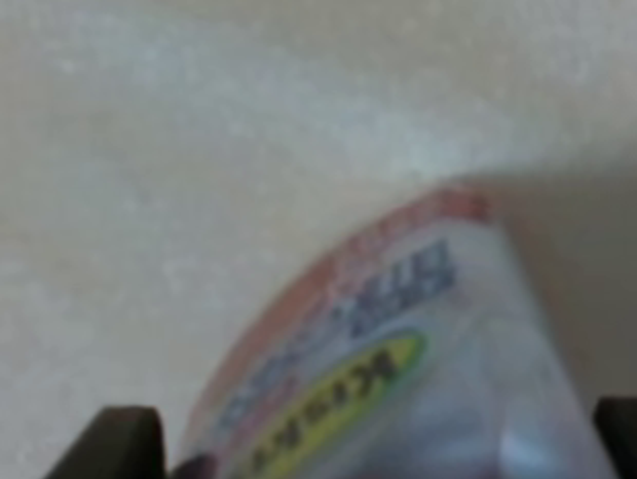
Q1. Estimate how far from the lens the point at pixel (x=385, y=401) is. (Unit: centimeters) Answer in JSON.
A1. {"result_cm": 10}

Q2. For the log: distance between the spot at (x=424, y=93) and the spot at (x=253, y=157), in centimeters? Answer in JSON.
A2. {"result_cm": 2}

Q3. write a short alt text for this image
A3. A blurry close-up of a printed plastic package with a yellow oval logo on a pale surface.

Q4. Please give distance of the spot at (x=446, y=1) from the point at pixel (x=385, y=401). (Unit: centimeters) Answer in JSON.
A4. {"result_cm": 6}

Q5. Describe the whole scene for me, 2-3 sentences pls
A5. A package with a reddish edge, dark lettering and a yellow oval logo sits at the bottom of the frame against a plain pale surface. Dark gripper tips show at the lower left and right edges. There's a soft shadow to the right of the package.

Q6. Work out how far the spot at (x=418, y=21) is from the camera's viewpoint. (Unit: centimeters) Answer in JSON.
A6. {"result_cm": 14}

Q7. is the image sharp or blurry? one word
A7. Blurry

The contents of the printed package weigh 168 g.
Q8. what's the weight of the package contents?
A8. The package contents weigh 168 g.

